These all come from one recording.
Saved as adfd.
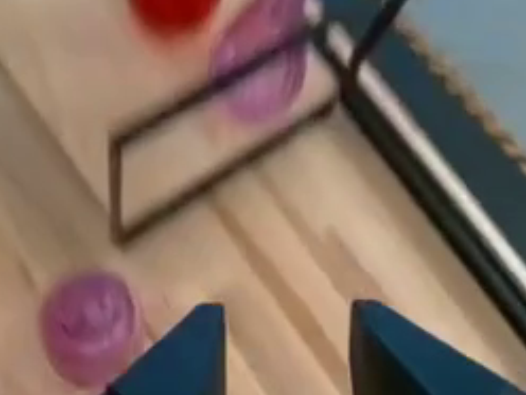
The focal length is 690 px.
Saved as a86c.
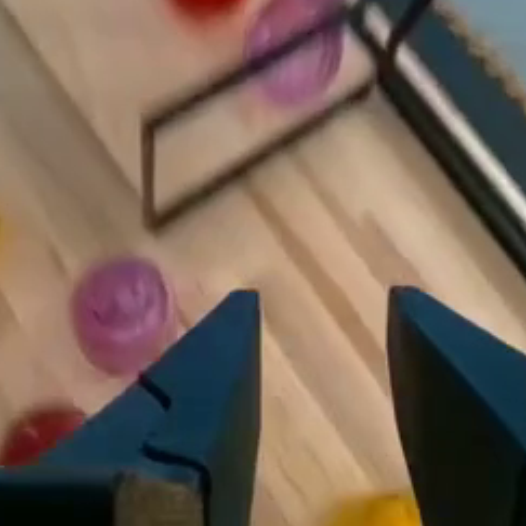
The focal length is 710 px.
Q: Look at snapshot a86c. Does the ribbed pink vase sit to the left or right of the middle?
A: Left.
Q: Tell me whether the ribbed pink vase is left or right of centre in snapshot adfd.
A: Left.
